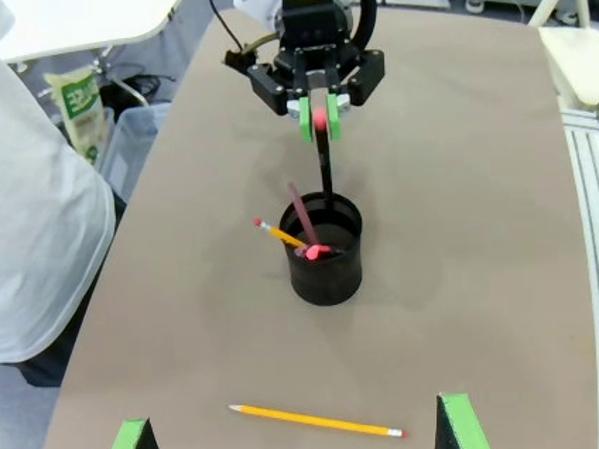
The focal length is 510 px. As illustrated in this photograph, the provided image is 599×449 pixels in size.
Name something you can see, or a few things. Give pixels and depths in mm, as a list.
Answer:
- reddish-brown pen [301, 218]: 493 mm
- yellow-orange pencil [315, 420]: 486 mm

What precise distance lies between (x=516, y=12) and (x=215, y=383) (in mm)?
2622

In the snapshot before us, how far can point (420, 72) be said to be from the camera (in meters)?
0.78

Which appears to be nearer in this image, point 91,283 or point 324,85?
point 324,85

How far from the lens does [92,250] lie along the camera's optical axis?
761 mm

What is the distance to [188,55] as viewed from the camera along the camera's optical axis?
8.061 feet

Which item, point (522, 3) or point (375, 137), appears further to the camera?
point (522, 3)

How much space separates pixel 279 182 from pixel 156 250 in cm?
18.2

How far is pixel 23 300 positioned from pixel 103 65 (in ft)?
5.96

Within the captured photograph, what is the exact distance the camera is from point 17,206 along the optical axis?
608 mm

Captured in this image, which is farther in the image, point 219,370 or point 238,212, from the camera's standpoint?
point 238,212

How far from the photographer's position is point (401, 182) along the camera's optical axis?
2.143ft

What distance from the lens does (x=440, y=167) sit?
26.05 inches

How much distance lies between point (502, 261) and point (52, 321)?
63.6 centimetres

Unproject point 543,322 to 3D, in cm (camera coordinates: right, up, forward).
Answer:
(27.4, -10.5, 52.4)

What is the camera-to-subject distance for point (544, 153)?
662mm

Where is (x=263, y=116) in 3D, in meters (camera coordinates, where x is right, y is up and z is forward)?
(-0.053, 0.161, 0.750)

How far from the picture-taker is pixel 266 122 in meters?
0.74
